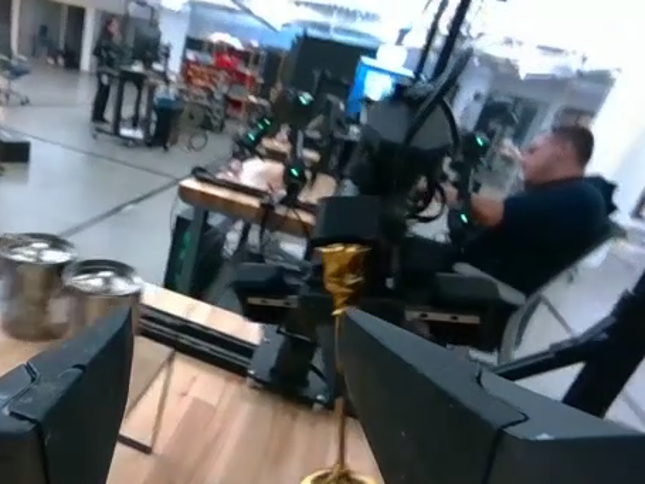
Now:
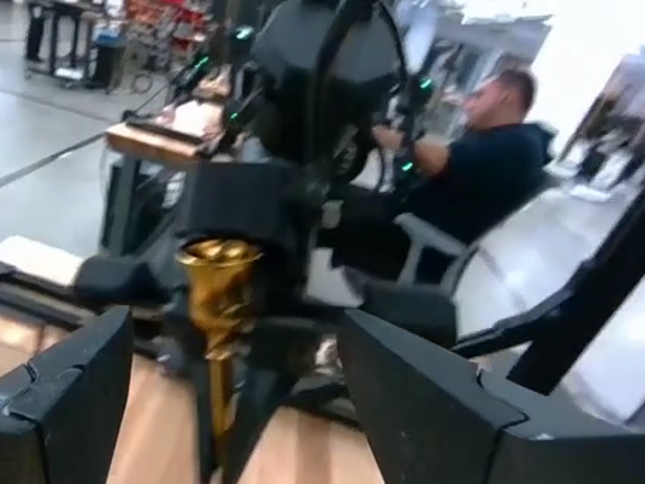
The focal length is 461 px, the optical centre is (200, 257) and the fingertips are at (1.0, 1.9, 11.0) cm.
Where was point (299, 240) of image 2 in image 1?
[389, 249]
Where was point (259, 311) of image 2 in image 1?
[364, 292]
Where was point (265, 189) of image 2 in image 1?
[370, 210]
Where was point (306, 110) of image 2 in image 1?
[393, 166]
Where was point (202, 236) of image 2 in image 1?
[325, 242]
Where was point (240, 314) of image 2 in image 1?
[355, 287]
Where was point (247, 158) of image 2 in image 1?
[347, 194]
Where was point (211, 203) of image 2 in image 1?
[333, 220]
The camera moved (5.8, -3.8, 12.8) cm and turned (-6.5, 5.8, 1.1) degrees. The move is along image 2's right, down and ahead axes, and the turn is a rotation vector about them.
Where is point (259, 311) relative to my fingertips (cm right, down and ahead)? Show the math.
Match in image 1: (364, 292)
Lens distortion: small
With the camera's turn undone = (364, 292) rotated by (6.5, -5.8, -1.1) degrees = (313, 237)
Parallax in y = 237 - 311 = -74 px
Pixels from centre = 237 - 257 = -20 px
Depth = (focal length · move down - pixels from centre · move ahead) / parallax = (461 · (-3.8) - (-20) · 12.8) / (-74) = (-1751.8 - (-256)) / (-74) = -1495.8 / (-74) = 20.2 cm
Right of the camera = (x - centre x) · depth / focal length = (259 - 200) · 20.2 / 461 = 2.6 cm
Down from the camera = (y - centre y) · depth / focal length = (311 - 257) · 20.2 / 461 = 2.4 cm
Offset = (right, down, depth) - fingertips = (2.6, 2.4, 20.2) - (1.0, 1.9, 11.0) = (1.6, 0.5, 9.2) cm
Between the fingers? no
